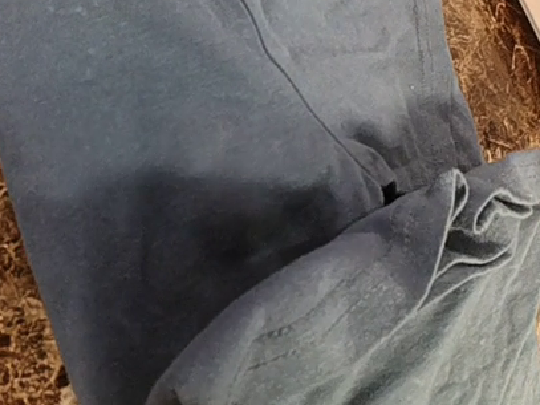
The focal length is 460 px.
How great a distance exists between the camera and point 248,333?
9.6 cm

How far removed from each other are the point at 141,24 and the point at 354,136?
97 mm

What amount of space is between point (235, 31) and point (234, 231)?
75mm

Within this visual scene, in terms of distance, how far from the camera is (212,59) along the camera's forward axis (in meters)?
0.153

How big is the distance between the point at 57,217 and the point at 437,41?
0.726ft

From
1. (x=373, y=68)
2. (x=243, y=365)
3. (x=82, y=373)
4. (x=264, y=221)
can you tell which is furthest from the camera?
(x=373, y=68)

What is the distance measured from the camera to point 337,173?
0.167 meters

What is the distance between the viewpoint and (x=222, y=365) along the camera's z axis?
89 mm

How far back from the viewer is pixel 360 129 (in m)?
0.192

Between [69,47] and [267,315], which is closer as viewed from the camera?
[267,315]

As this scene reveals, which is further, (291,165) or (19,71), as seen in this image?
(291,165)

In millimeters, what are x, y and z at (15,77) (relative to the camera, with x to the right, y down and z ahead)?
(-78, -39, 122)

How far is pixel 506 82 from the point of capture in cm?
32.5

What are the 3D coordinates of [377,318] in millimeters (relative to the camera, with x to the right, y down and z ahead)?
(31, 32, 124)

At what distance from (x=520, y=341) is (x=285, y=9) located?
0.214m

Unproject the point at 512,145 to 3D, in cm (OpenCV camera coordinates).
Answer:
(18.3, -4.0, 30.7)

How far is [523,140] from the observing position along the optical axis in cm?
32.3

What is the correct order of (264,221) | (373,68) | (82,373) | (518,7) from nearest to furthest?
(82,373)
(264,221)
(373,68)
(518,7)

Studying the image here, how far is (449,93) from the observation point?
239 millimetres

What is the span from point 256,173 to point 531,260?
18.1 cm

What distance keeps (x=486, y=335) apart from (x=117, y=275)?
0.185 m

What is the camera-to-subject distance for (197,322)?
0.444 ft

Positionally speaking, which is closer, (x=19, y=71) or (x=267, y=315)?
(x=267, y=315)
